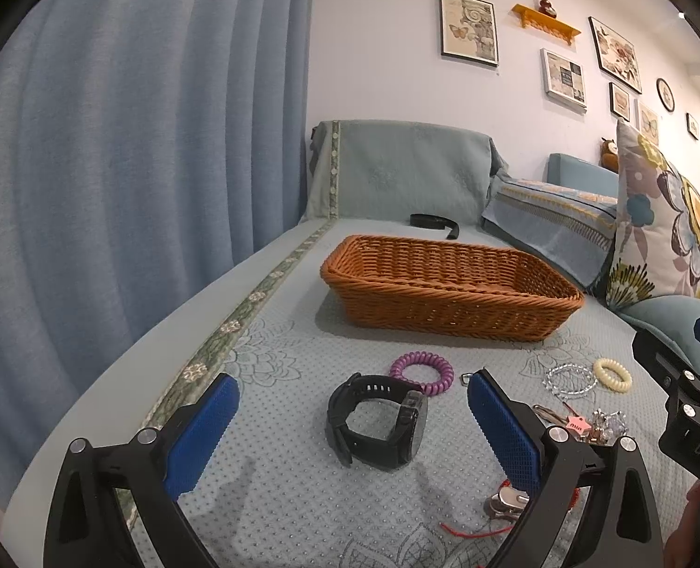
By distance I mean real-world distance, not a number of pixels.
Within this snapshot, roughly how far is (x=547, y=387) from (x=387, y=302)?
0.573ft

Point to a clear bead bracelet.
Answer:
(570,381)

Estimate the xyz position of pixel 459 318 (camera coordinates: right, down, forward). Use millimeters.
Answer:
(108, 33, 267)

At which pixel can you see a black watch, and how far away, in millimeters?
[377,420], 187 millimeters

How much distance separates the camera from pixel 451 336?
0.29 metres

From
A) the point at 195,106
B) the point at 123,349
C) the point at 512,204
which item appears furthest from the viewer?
the point at 512,204

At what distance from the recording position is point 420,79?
3.611ft

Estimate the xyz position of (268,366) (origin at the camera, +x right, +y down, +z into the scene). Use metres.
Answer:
(-0.074, 0.074, 0.244)

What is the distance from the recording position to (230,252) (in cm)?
64.6

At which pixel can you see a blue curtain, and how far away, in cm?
(121, 174), 31.9 cm

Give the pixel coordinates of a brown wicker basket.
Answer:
[451,285]

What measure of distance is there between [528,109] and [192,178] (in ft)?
5.06

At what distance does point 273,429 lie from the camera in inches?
6.94

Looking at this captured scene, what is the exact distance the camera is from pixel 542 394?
0.20 m

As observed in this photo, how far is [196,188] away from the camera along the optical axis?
53.1cm

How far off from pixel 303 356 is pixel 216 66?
0.63 m

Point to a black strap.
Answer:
(435,222)

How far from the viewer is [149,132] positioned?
0.34 m

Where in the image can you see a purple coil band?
(421, 372)

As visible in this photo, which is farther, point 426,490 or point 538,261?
point 538,261

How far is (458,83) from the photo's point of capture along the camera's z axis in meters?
1.08

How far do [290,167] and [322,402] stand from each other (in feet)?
3.51

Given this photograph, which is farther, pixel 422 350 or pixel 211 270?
pixel 211 270
